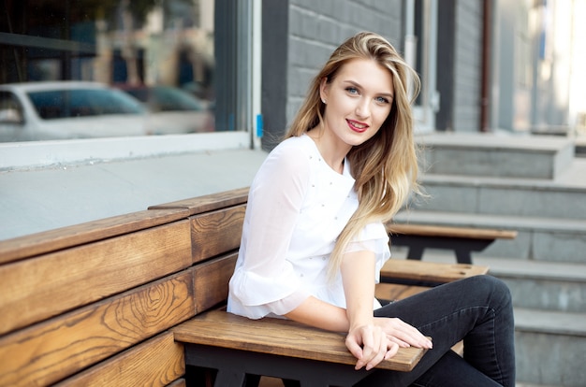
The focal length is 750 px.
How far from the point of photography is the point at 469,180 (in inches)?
189

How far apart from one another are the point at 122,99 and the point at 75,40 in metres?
1.39

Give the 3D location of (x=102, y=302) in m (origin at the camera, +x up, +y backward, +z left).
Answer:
(-0.25, -1.72, 0.44)

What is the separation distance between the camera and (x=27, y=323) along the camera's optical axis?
1.47m

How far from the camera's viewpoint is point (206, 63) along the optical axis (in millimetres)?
4082

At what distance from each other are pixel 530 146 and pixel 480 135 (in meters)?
2.04

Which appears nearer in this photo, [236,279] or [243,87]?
[236,279]

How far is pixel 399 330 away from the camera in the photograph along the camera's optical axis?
1.94m

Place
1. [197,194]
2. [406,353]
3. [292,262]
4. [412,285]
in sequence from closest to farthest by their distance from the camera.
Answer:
[406,353] < [292,262] < [197,194] < [412,285]

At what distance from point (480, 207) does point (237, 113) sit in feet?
6.48

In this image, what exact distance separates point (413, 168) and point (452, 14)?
205 inches

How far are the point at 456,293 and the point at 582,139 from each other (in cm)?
834

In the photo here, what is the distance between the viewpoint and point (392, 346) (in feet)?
6.04

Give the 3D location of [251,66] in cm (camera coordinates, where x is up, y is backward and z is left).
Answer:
(59, -350, 20)

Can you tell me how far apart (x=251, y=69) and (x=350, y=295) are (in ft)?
5.59

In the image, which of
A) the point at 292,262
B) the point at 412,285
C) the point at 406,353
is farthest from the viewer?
the point at 412,285

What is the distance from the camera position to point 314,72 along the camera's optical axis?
3842 millimetres

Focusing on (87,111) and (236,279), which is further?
(87,111)

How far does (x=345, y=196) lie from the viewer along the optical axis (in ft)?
7.48

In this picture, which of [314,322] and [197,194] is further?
[197,194]

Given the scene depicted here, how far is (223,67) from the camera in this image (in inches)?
138

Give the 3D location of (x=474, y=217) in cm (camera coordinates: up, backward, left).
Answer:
(-15, -464, -112)

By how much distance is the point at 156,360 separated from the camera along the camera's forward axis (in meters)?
1.93
